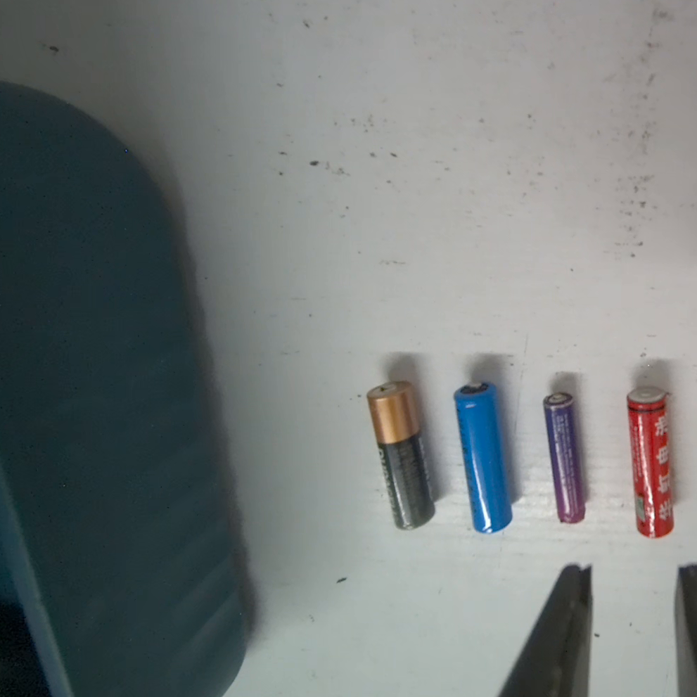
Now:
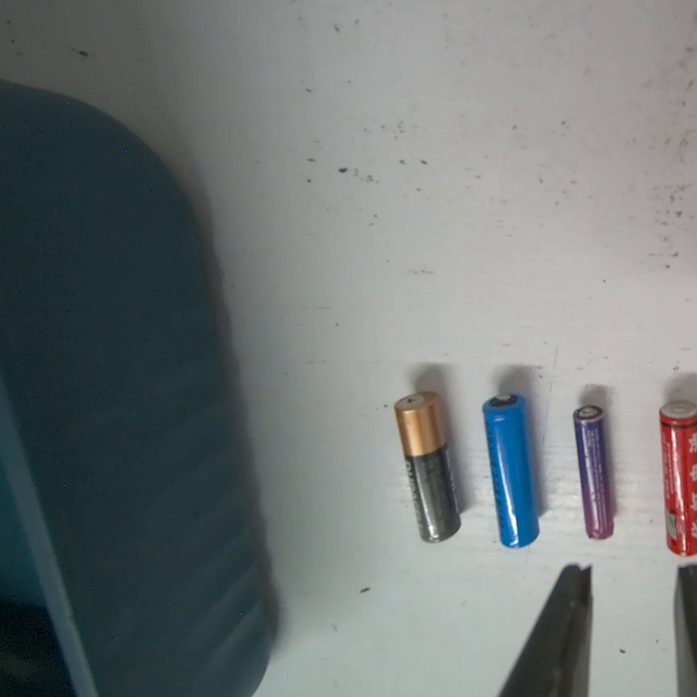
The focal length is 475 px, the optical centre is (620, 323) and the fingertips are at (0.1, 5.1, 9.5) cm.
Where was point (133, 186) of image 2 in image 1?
[104, 179]
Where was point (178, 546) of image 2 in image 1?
[149, 534]
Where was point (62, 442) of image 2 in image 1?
[31, 429]
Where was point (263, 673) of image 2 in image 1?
[239, 665]
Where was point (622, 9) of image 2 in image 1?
[584, 6]
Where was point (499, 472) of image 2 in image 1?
[471, 460]
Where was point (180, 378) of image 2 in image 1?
[153, 370]
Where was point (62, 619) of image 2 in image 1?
[32, 605]
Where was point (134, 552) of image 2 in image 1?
[105, 540]
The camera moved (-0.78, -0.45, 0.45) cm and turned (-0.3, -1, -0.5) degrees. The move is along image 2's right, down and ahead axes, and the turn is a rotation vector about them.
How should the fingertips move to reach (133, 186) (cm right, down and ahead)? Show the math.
Match in image 1: (104, 179)
Lens distortion: small, but non-square pixels can throw off triangulation
Depth by eye ≈ 13.2 cm
Right of the camera ≈ -13.6 cm
Down from the camera ≈ -3.6 cm
Offset = (right, down, depth) − fingertips = (-13.6, -3.6, 13.2) − (0.1, 5.1, 9.5) = (-13.7, -8.7, 3.7) cm
Would the fingertips close on that exact spot? no
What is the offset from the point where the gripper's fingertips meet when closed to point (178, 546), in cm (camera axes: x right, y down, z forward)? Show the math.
Match in image 1: (149, 534)
Lens distortion: small
Corrected for the turn = (149, 534) rotated by (0.3, 1, 0.5) degrees = (164, 524)
Disparity in y = 524 − 546 = -22 px
Pixels from centre = 524 − 323 = 201 px
Depth = (focal length × move down − pixels from centre × move ahead) ÷ disparity = (475 × (-0.45) − 201 × 0.45) ÷ (-22) = (-213.75 − 90.45) ÷ (-22) = -304.2 ÷ (-22) = 13.8 cm
Right of the camera ≈ -12.9 cm
Down from the camera ≈ 6.0 cm
Offset = (right, down, depth) − fingertips = (-12.9, 6.0, 13.8) − (0.1, 5.1, 9.5) = (-13.0, 0.9, 4.3) cm
Would the fingertips close on that exact spot? no
